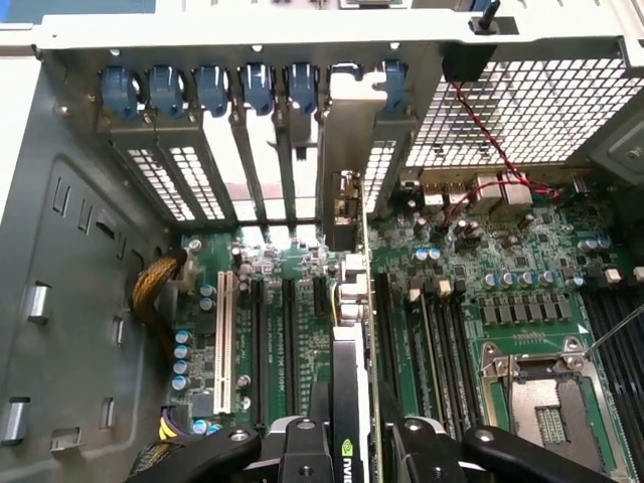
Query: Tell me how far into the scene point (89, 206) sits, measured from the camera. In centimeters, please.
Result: 17 centimeters
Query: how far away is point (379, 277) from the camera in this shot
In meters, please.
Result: 0.27 meters
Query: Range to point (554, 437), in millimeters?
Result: 235 millimeters
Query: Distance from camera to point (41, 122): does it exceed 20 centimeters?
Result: nope
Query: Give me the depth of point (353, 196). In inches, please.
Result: 8 inches
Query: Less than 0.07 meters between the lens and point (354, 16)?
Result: nope
